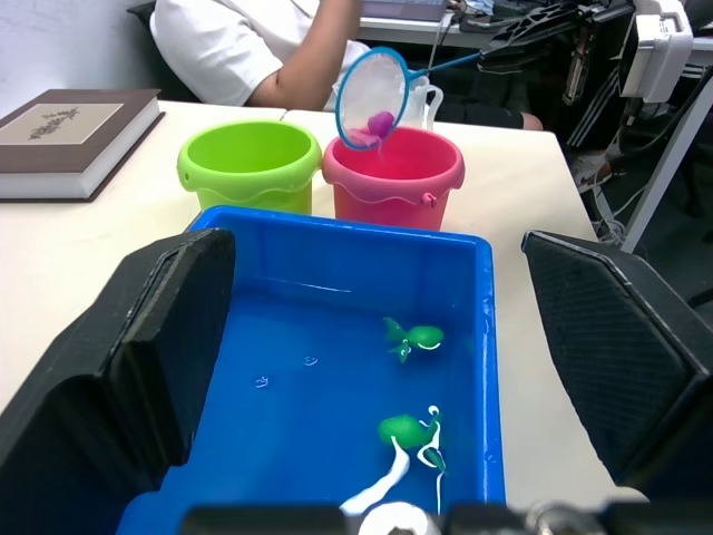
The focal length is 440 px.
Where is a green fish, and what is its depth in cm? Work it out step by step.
Location: (427, 339)
Edges: (387, 338), (436, 348)
Apparent size = √((436 − 387)² + (348 − 338)²) = 50 px
Actual size ≈ 3.5 cm
Depth = focal length × actual size / apparent size = 440 × 3.5 / 50 = 30.8 cm
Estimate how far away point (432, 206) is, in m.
0.333
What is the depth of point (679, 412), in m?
0.057
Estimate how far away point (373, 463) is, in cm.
23.5
